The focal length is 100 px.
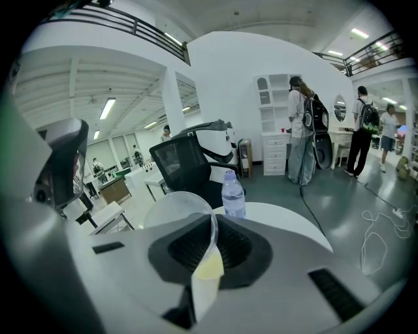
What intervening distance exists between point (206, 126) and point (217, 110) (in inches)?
54.54

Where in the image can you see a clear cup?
(176, 206)

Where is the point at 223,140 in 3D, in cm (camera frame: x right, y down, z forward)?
(11.7, -28.5, 107.9)

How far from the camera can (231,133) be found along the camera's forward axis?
1.70 meters

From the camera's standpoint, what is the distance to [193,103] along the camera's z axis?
3884 millimetres

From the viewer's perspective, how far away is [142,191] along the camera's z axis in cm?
240.8

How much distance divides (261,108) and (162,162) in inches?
73.20

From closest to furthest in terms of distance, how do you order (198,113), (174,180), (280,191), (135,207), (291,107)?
(174,180) → (291,107) → (280,191) → (135,207) → (198,113)

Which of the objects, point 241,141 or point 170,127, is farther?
point 241,141

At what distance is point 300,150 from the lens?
1.08m

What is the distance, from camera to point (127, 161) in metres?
4.54

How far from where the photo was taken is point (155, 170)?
11.288ft

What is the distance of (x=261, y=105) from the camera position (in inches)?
60.66

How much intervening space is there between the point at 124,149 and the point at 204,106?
522.5cm

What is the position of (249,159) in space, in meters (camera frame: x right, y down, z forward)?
(0.656, -0.115, 1.700)

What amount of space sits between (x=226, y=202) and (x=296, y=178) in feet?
5.34

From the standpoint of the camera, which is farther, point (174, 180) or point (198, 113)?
point (198, 113)

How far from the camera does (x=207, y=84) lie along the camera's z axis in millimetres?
1876
